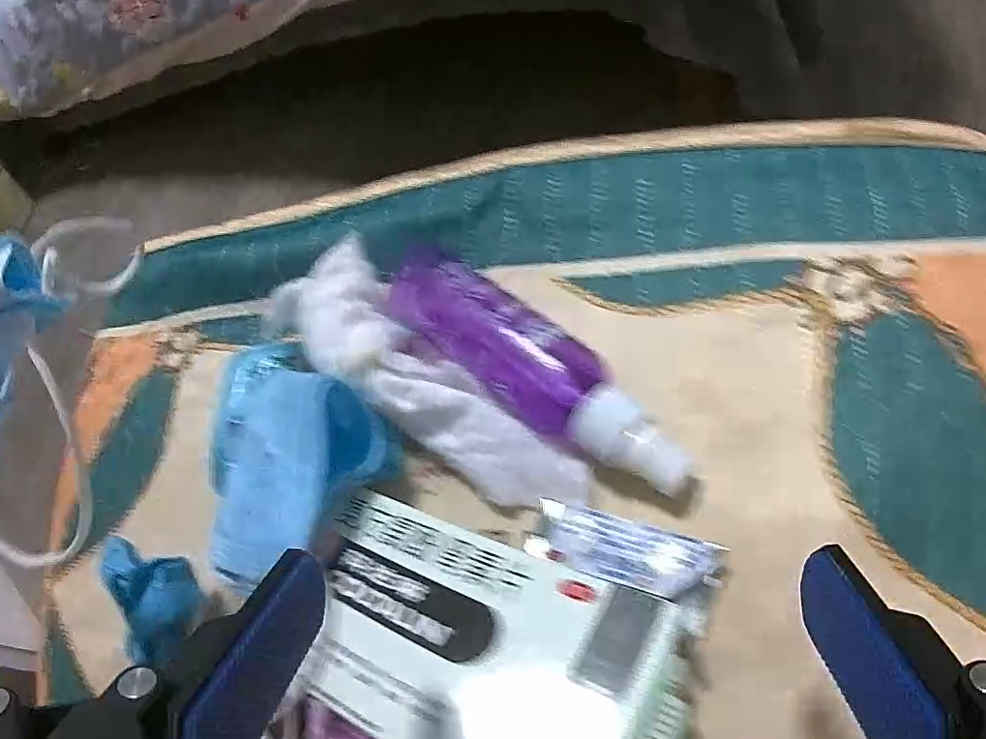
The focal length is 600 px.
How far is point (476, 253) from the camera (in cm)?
24.1
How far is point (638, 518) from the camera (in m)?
0.185
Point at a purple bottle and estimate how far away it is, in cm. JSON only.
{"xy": [546, 378], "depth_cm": 18.7}
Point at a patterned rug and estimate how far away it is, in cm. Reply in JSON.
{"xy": [830, 309], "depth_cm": 19.4}
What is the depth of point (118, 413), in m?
0.268
